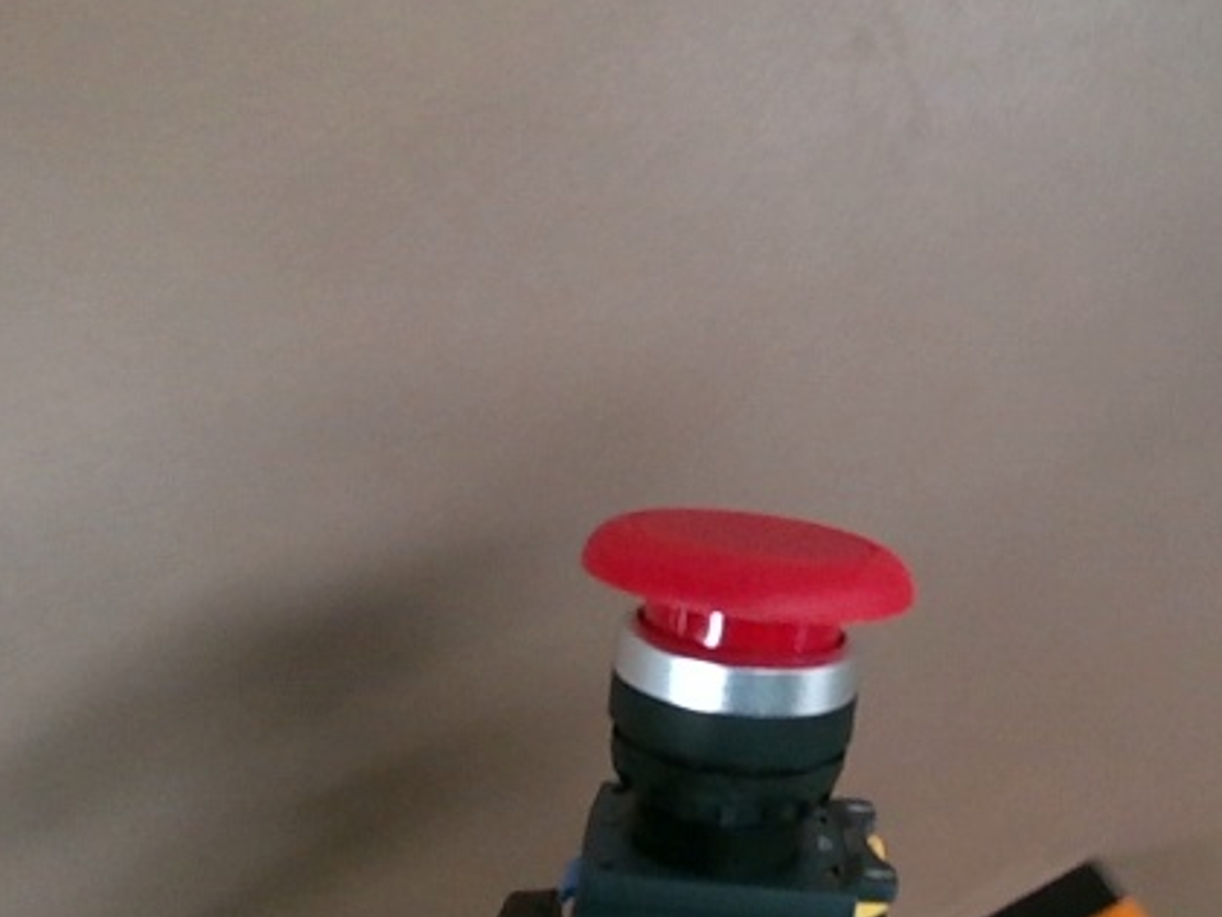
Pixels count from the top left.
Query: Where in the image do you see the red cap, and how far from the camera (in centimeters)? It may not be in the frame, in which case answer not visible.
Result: (743, 572), 12 cm
